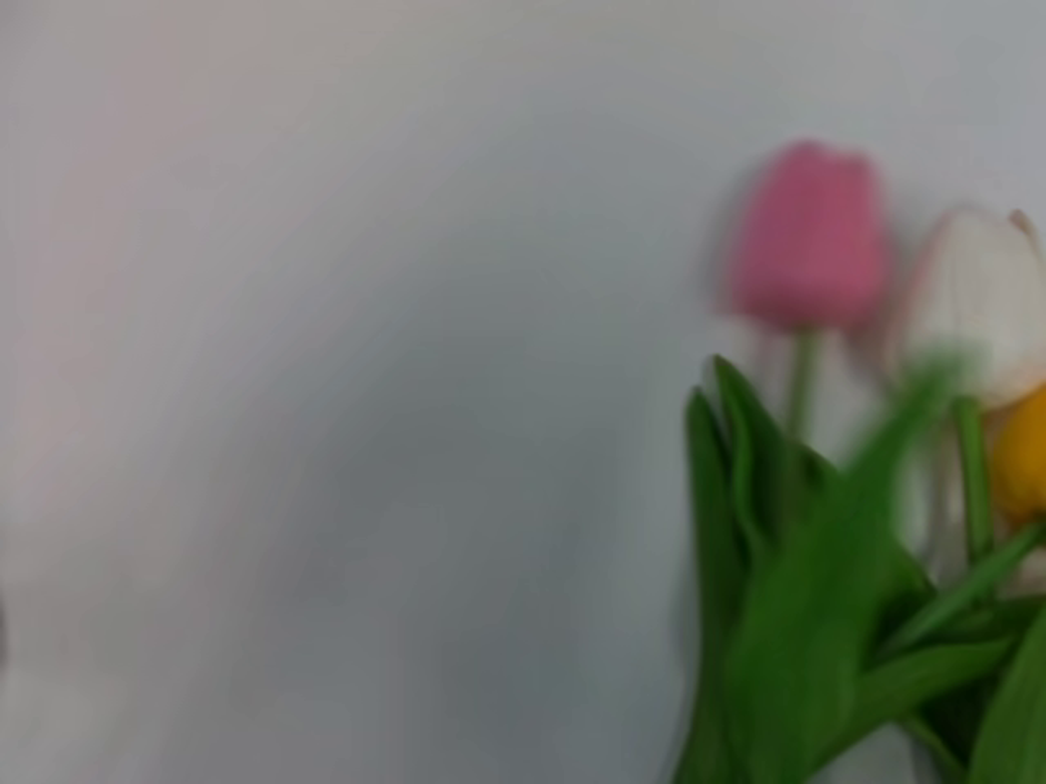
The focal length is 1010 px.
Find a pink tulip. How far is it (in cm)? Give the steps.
Position in the image: (814, 240)
Opposite edges: (730, 269), (875, 308)
Apparent size = √((875 − 730)² + (308 − 269)²) = 150 px
Real size ≈ 3.7 cm
Distance from the camera = focal length × real size / apparent size = 1010 × 3.7 / 150 = 24.9 cm
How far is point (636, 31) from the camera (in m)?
0.289
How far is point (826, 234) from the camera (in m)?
0.253
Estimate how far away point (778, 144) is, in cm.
27.9
